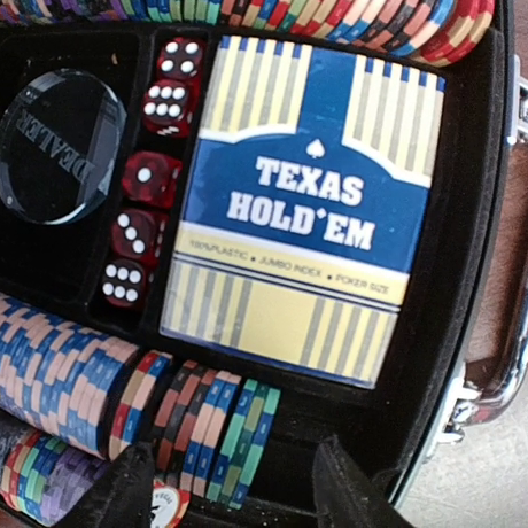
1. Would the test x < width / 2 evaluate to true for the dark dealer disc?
yes
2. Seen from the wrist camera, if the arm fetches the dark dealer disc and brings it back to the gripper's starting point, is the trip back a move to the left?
no
